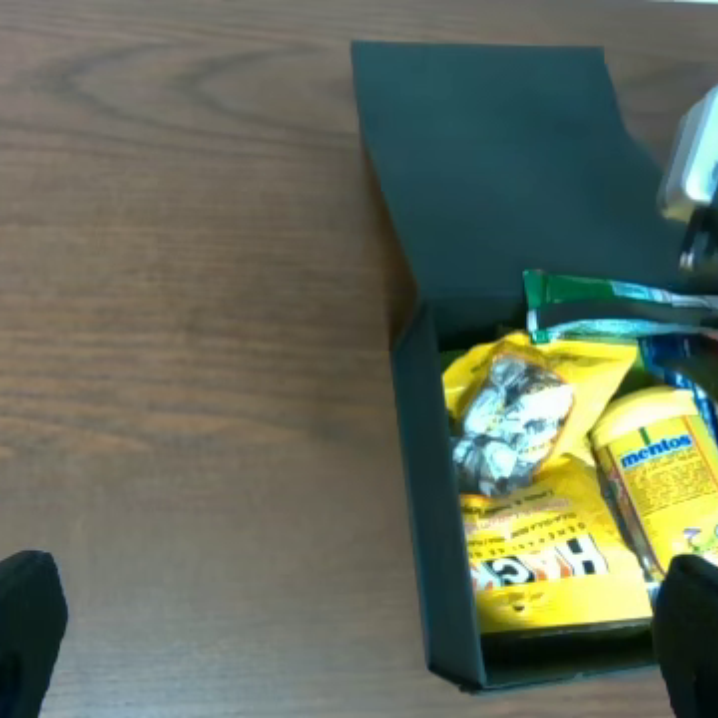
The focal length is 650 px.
Prompt: teleop check: sideways distance from claw to the lid @ (653, 405)? No need to be exact. Write numbers in words.
Response: Right by fifteen centimetres

Prompt: Measured only along the gripper's pointing direction, how far away from the fingertips is the lid @ (653, 405)? No need to be exact. Write numbers in words.
Response: Twenty-two centimetres

Prompt: Along the gripper's pointing direction, how far is the fingertip plane from the yellow packet @ (555, 569)? No need to be exact. Write numbers in words.
Response: Sixteen centimetres

Prompt: Determine whether the yellow plastic bottle is within 20 centimetres of the end-effector fingertips. Yes or no?
Response: No

